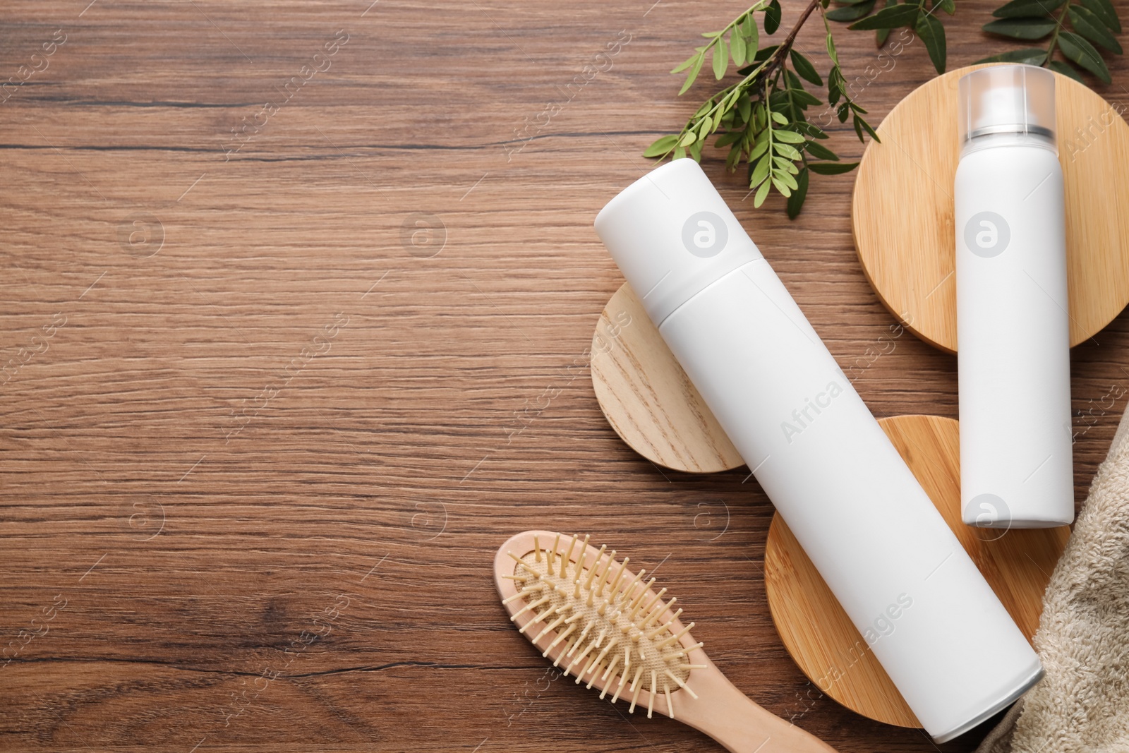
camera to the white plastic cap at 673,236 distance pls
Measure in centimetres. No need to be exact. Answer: I'd say 30 cm.
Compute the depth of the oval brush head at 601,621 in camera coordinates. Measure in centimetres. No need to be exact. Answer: Approximately 31 cm.
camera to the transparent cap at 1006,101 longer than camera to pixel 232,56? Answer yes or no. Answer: No.
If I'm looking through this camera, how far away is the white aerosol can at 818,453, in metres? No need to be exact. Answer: Looks like 0.30 m.
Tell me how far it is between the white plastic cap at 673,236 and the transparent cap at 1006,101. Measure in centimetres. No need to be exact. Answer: approx 13 cm
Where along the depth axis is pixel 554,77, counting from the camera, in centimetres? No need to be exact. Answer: The camera is 35 cm from pixel 554,77.
